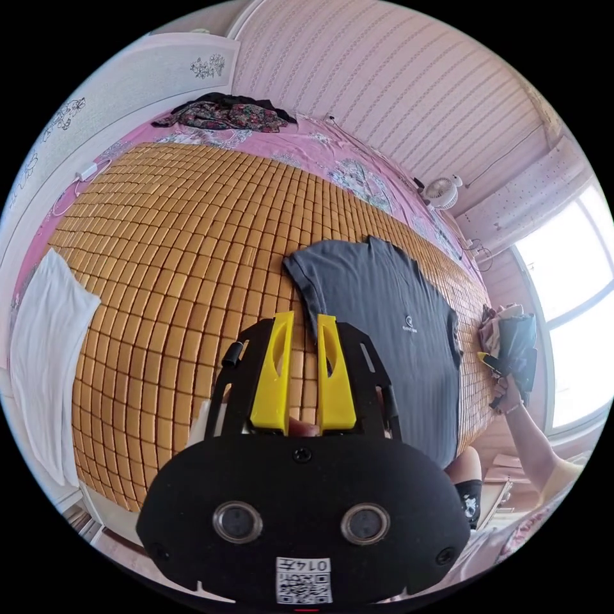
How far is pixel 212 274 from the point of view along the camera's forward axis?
0.246m

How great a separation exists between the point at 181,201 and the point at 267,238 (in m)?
0.198

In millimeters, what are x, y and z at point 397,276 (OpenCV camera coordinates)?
(227, -95, 432)

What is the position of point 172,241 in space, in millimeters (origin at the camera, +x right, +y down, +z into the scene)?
(-225, -117, 229)

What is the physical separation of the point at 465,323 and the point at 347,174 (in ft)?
2.488

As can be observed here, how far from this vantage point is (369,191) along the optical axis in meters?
0.586

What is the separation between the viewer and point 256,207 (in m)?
0.319

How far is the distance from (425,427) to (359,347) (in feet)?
1.316

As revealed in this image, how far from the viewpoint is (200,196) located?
277mm

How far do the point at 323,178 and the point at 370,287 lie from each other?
39.1 centimetres

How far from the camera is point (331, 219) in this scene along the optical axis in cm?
39.9

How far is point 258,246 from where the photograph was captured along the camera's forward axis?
11.54 inches

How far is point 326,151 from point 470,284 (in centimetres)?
101.6

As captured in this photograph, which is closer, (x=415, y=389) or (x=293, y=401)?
(x=293, y=401)

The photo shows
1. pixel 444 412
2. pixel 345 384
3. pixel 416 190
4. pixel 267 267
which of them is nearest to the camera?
pixel 345 384

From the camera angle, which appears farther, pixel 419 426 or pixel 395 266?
pixel 395 266

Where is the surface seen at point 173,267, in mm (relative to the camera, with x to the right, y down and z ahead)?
(-206, -69, 220)

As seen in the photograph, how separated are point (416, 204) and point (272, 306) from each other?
1003 millimetres

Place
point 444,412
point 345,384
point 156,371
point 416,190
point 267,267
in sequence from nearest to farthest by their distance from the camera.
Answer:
point 345,384
point 156,371
point 267,267
point 444,412
point 416,190

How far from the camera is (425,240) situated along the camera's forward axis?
0.637m

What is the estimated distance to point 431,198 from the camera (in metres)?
0.843

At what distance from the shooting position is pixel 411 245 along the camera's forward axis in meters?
0.544

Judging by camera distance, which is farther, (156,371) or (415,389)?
(415,389)
